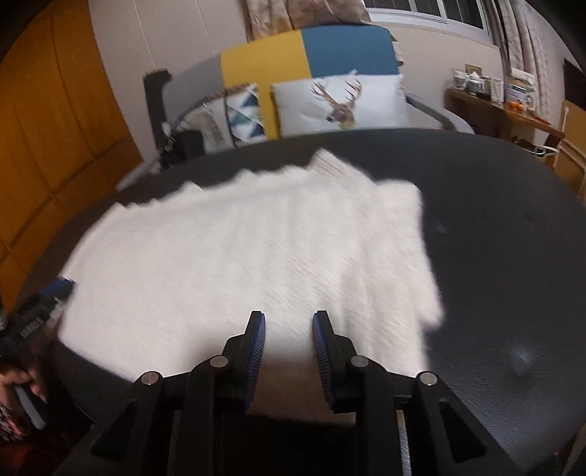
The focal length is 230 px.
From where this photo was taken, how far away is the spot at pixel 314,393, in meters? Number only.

0.091

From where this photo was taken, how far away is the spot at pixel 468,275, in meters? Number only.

0.144

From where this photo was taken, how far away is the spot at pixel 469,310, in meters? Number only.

0.124

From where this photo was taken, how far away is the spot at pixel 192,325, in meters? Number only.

0.130

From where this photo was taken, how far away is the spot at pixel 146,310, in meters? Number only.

0.143

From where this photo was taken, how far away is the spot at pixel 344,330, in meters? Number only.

0.110

